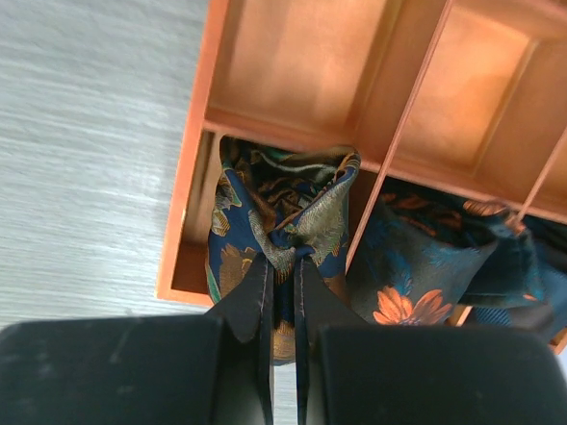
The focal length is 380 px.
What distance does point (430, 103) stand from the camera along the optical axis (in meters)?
0.204

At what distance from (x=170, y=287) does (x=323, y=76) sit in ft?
0.431

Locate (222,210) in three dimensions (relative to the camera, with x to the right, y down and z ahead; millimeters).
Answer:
(-25, -1, 158)

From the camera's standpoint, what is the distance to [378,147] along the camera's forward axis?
0.581 ft

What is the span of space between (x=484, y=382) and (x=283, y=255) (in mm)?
103

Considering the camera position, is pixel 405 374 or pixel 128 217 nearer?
pixel 405 374

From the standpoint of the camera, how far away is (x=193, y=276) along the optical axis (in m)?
0.198

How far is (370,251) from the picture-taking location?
179 millimetres

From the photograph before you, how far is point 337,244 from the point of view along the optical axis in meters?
0.148

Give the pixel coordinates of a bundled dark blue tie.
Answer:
(293,212)

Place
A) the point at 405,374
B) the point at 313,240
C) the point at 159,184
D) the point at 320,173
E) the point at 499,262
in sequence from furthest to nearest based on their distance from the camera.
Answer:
the point at 159,184 > the point at 499,262 > the point at 320,173 > the point at 313,240 > the point at 405,374

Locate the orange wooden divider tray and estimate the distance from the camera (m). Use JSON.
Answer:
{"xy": [293, 62], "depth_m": 0.189}

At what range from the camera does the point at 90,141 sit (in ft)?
0.649

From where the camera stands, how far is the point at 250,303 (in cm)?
9.2

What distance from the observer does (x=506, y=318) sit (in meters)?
0.202

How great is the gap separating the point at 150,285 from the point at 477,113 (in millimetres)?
220

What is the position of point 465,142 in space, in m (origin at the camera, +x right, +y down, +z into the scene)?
(0.106, -0.041, 0.217)

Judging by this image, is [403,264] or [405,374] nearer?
[405,374]

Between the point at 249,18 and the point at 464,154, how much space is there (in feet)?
0.464
